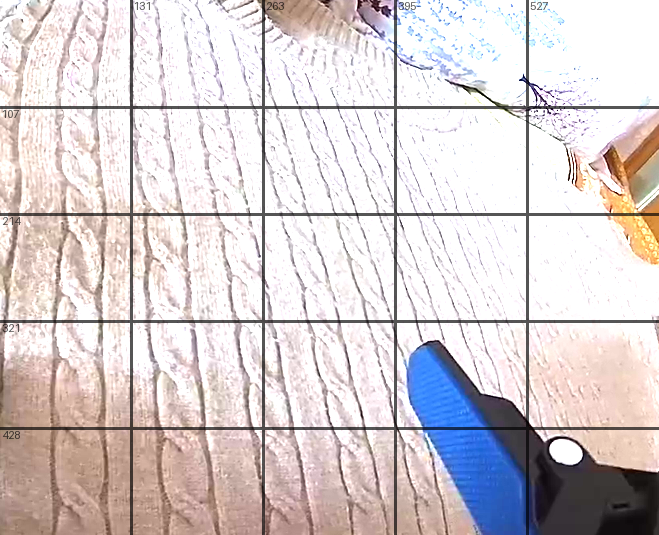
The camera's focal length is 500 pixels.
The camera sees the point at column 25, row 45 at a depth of 15 cm.
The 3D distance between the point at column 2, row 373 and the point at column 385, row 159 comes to 21 cm.
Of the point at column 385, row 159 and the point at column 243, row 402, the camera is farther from the point at column 385, row 159.
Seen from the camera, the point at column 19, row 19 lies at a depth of 15 cm.
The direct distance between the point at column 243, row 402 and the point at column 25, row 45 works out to 16 cm.
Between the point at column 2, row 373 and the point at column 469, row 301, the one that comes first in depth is the point at column 2, row 373.
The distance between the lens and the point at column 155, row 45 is 20 cm.
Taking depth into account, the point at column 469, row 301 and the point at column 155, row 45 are 19 cm apart.
